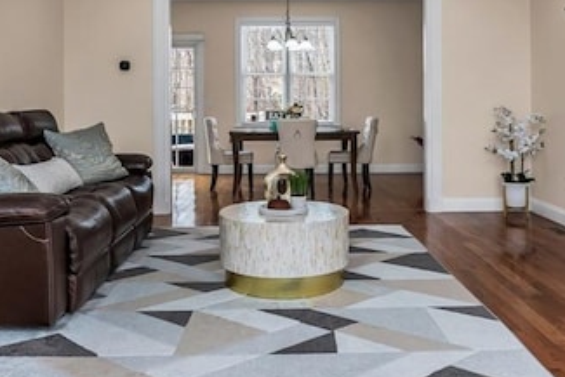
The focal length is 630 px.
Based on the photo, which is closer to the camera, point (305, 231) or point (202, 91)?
point (305, 231)

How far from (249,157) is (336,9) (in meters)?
3.19

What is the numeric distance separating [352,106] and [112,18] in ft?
14.8

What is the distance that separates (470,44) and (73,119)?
12.7ft

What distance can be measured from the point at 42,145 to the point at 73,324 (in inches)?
73.3

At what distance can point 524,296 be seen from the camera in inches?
136

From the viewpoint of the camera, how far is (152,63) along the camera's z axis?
595 cm

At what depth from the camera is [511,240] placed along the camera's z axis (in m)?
4.83

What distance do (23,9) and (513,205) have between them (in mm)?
4501

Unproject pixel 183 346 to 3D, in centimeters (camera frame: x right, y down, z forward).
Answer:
(-42, 67, 281)

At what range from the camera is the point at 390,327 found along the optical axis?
2987 mm

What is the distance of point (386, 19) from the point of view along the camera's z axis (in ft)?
30.6

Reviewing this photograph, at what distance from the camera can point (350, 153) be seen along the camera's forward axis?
7475mm

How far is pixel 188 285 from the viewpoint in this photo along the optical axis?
3720 millimetres

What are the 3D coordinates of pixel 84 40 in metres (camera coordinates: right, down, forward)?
(-1.88, -1.41, 5.95)

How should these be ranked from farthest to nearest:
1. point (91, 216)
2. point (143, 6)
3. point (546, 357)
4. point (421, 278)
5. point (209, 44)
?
1. point (209, 44)
2. point (143, 6)
3. point (421, 278)
4. point (91, 216)
5. point (546, 357)

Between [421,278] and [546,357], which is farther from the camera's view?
[421,278]

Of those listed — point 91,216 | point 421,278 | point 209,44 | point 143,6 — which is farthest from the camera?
point 209,44

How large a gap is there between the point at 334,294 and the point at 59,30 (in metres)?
3.90

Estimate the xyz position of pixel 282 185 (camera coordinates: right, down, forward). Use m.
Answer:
(0.00, -0.03, 3.63)

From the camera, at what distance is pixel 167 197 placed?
6.11 meters

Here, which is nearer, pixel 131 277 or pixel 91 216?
pixel 91 216

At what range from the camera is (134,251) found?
4543mm
